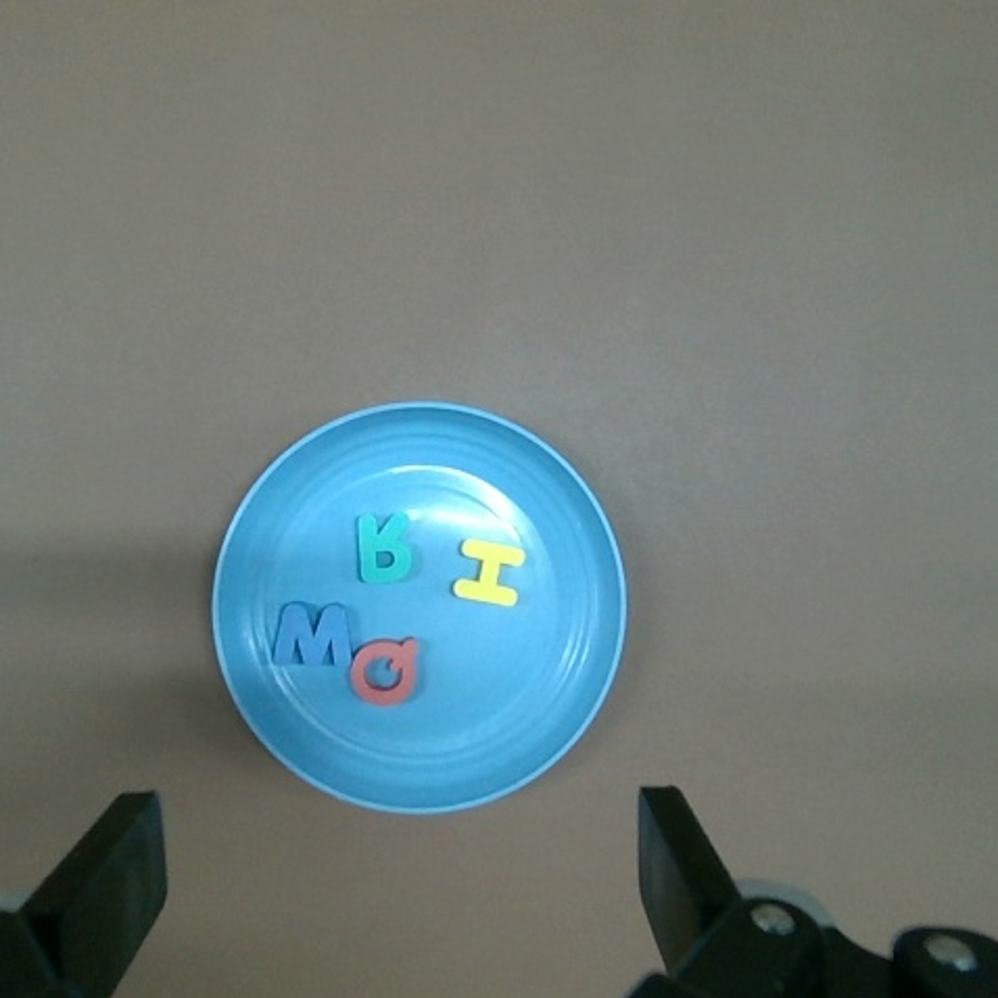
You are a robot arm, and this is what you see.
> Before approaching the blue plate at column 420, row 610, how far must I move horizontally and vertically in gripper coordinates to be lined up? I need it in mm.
4 mm left, 21 mm down.
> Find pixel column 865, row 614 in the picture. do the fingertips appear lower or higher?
Lower.
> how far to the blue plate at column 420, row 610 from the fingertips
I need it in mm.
241 mm.
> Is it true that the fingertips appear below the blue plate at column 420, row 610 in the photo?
Yes.
